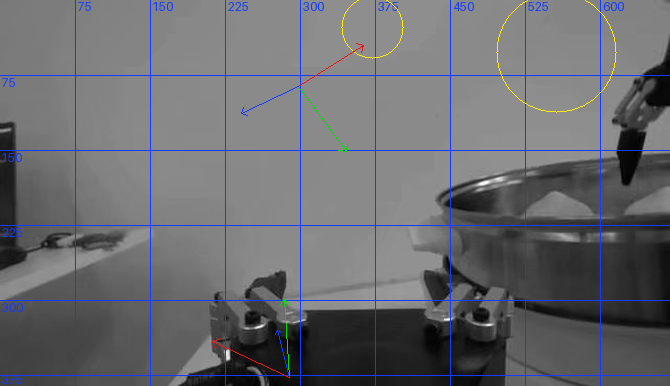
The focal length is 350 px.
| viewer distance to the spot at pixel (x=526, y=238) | 247 mm. |
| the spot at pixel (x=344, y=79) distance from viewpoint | 670 mm. |
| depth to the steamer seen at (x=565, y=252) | 230 mm. |
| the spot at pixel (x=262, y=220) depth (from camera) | 724 mm. |
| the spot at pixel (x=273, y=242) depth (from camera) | 730 mm. |
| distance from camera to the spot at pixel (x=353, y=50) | 661 mm. |
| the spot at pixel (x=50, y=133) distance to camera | 722 mm. |
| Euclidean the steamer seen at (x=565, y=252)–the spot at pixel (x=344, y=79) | 532 mm. |
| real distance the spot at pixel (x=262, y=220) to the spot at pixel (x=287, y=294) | 169 mm. |
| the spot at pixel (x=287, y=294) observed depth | 744 mm. |
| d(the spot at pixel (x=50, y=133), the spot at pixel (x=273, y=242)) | 527 mm. |
